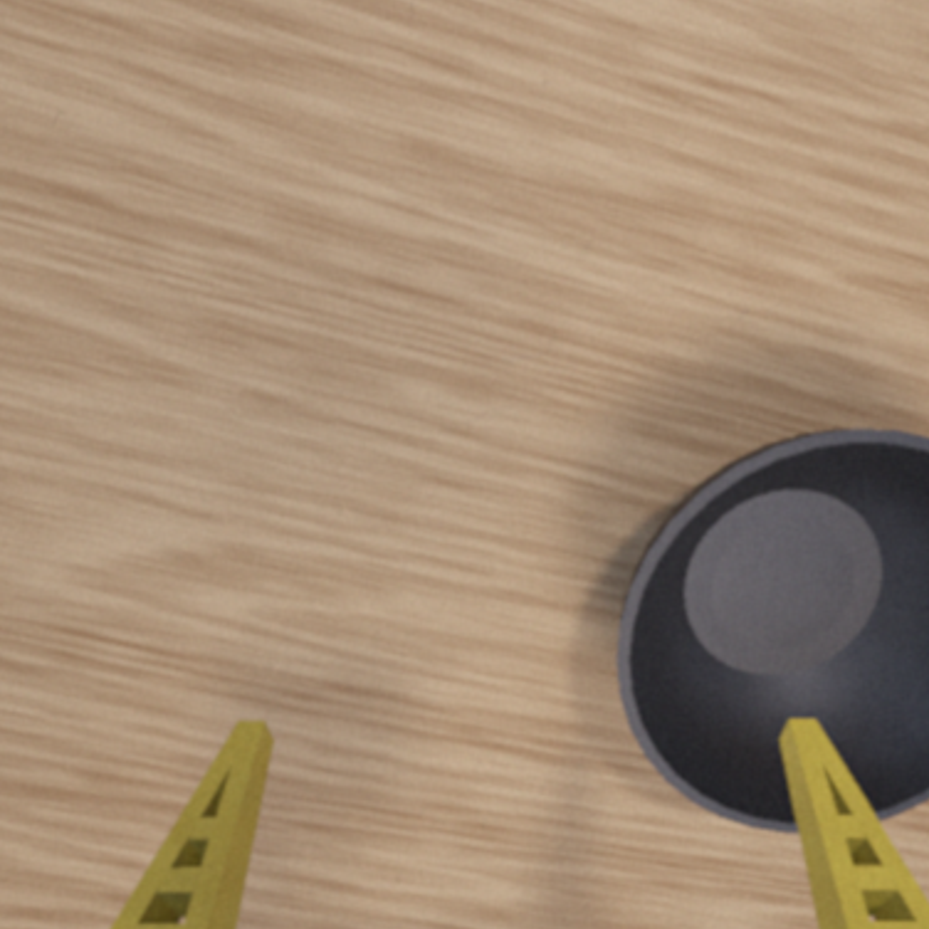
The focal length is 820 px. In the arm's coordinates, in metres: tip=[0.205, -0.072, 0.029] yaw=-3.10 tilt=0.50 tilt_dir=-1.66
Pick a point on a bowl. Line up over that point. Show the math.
Bowl: pixel (836, 621)
Spot straight below the gripper: (500, 507)
Error right in the picture ≈ 0.096 m
Error up in the picture ≈ -0.036 m
Picture right, in the arm's axes = (cos(yaw), sin(yaw)) = (cos(-3.10), sin(-3.10)) = (-0.999, -0.042)
Picture up, in the arm's axes = (-sin(yaw), cos(yaw)) = (0.042, -0.999)
Move = error right × picture right + error up × picture up = 0.096 × (-0.999, -0.042) + (-0.036) × (0.042, -0.999) = (-0.097, 0.032) m
Goal = tip + move = (0.205, -0.072) + (-0.097, 0.032) = (0.108, -0.040) m
Length of the move = √((-0.097)² + 0.032²) = 0.102 m
Lined up to begin with (within 0.02 m)? 0.102 ≥ 0.02, so no
